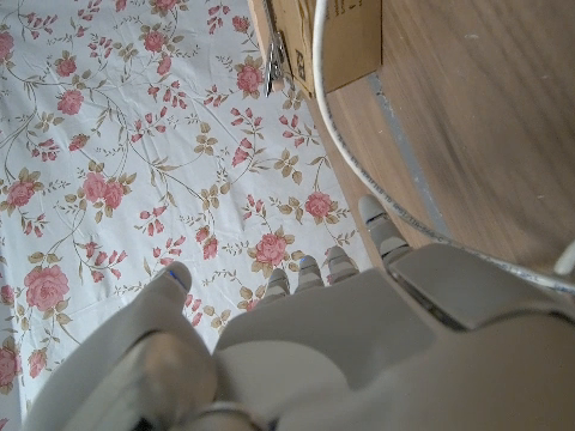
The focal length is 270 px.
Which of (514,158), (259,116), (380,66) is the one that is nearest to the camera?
(514,158)

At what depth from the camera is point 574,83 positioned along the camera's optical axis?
108 millimetres

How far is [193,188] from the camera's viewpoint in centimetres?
52.0

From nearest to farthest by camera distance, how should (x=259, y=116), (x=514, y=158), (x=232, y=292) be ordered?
(x=514, y=158) < (x=232, y=292) < (x=259, y=116)

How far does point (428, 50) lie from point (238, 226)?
1.282 ft

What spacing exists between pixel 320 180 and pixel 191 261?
0.283m

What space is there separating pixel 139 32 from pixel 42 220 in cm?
43.3

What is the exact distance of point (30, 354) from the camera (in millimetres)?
453

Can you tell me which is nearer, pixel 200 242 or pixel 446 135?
pixel 446 135

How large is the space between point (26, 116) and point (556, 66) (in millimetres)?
849

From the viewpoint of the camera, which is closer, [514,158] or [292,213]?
[514,158]

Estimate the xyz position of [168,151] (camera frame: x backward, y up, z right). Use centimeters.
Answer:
(-53.9, 12.1, -24.8)

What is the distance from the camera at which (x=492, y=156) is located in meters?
0.155

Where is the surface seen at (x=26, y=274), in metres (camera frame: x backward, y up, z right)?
(-0.486, -0.106, -0.509)

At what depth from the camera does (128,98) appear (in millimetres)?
570

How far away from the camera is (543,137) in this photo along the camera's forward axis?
0.413 ft

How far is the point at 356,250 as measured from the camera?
1.594ft

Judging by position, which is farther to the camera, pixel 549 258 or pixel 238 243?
pixel 238 243

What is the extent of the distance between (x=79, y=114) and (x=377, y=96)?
2.098 feet

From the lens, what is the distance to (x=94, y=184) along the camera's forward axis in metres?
0.532

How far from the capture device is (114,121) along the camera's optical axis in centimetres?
56.1

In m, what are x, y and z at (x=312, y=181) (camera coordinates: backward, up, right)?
(-0.510, 0.059, 0.044)

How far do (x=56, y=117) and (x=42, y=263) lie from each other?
0.301 meters
